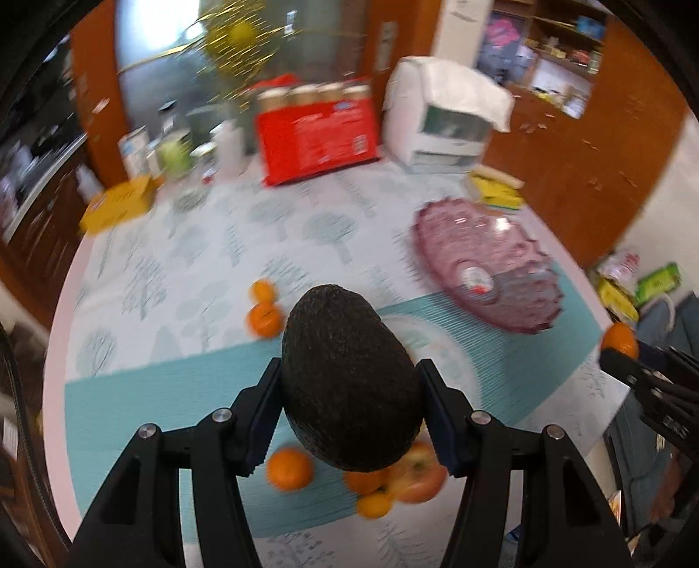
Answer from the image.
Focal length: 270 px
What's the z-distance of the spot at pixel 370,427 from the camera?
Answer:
3.1 in
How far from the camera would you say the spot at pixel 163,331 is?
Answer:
11.8 in
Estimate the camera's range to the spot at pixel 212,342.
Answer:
12.0 in
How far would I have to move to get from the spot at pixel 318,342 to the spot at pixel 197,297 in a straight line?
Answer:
12.6 in
